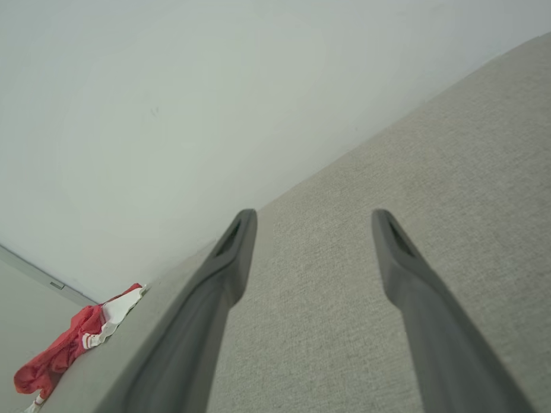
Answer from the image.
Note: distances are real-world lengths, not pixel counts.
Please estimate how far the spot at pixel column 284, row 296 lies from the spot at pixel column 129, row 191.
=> Roughly 0.59 m
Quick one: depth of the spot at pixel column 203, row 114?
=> Roughly 0.62 m
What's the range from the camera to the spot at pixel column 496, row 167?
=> Roughly 0.23 m
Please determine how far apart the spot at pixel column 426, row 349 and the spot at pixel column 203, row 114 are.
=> Roughly 0.63 m
